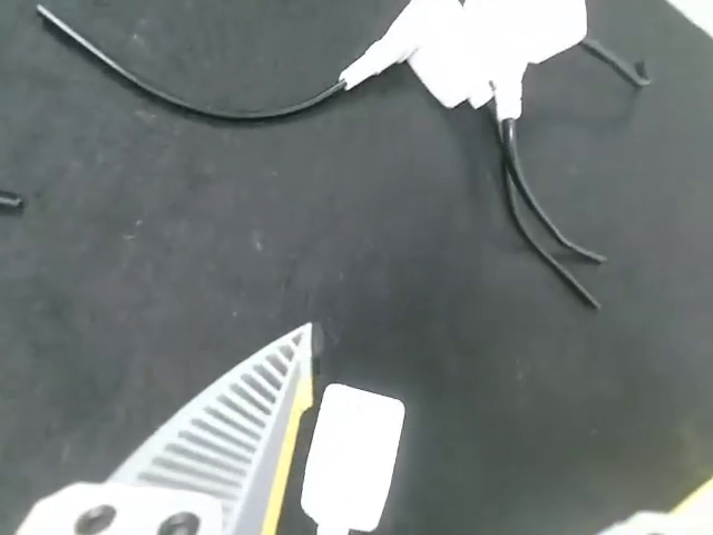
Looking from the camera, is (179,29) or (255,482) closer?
(255,482)

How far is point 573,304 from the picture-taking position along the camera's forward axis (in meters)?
0.274

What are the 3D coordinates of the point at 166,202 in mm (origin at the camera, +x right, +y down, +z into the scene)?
(-68, -23, 194)

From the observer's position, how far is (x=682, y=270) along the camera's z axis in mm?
315

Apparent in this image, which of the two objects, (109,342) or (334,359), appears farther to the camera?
(334,359)

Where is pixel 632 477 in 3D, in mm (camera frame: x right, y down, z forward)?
(156, 117, 275)

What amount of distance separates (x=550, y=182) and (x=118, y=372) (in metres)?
0.232

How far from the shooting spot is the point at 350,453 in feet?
0.639

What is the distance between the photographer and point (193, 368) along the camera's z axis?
0.190 metres

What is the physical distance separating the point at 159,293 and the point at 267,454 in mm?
117

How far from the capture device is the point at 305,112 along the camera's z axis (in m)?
0.223

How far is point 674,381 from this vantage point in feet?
0.983

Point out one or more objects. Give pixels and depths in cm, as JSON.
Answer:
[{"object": "socket", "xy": [351, 451], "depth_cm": 19.5}]

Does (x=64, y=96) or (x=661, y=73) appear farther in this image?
(x=661, y=73)

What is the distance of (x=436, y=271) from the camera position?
24.0 centimetres

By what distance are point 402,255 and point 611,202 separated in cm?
14.6

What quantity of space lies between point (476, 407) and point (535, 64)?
0.189 meters

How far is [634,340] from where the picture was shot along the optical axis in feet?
0.951
